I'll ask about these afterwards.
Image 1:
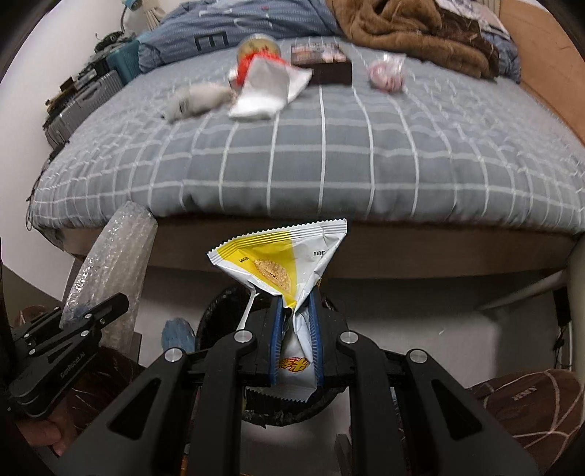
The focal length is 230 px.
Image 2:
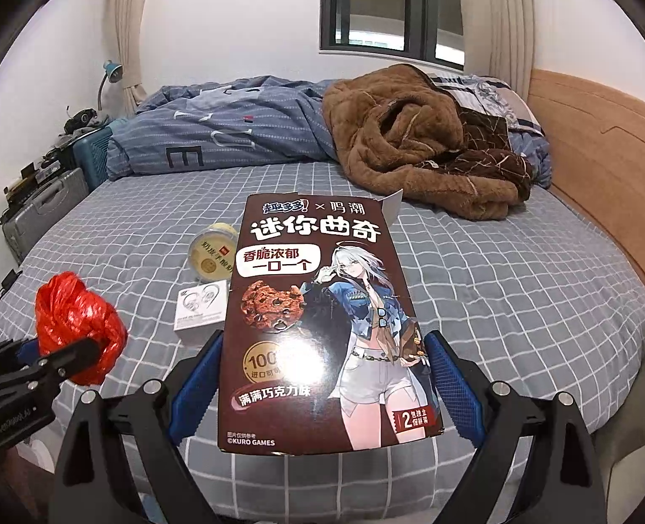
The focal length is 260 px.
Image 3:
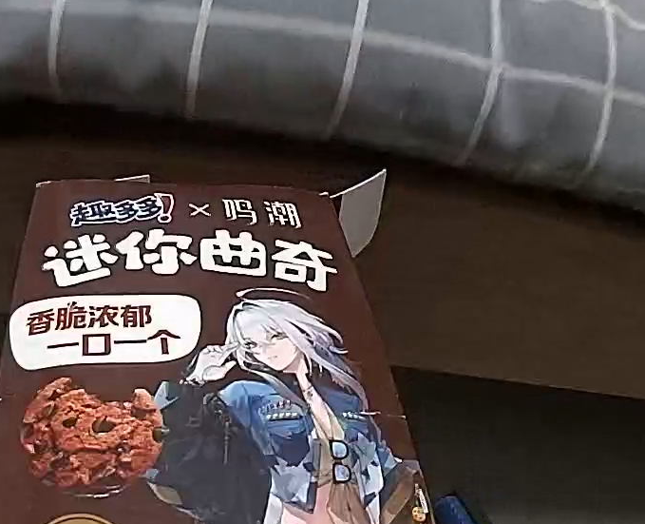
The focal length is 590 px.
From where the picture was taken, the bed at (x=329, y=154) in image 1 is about 204 millimeters away.
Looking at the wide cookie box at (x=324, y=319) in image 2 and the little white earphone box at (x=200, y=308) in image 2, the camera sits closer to the wide cookie box.
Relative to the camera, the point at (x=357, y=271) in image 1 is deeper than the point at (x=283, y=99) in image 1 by 155 millimeters.
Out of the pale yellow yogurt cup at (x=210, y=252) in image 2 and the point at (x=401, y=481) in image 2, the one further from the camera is the pale yellow yogurt cup at (x=210, y=252) in image 2.
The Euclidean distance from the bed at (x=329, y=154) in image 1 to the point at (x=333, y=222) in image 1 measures 108 millimeters.
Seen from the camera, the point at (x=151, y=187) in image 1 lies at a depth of 220 millimeters.
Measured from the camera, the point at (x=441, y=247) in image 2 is 450 millimeters away.
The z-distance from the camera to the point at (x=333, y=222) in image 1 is 124 millimeters.
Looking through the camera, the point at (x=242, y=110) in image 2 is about 762 millimeters away.
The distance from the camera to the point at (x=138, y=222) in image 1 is 179 millimeters.
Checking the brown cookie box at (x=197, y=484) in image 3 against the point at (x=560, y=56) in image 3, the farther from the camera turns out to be the point at (x=560, y=56) in image 3.
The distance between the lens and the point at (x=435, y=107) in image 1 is 251 millimeters.
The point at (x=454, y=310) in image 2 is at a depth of 331 millimeters.
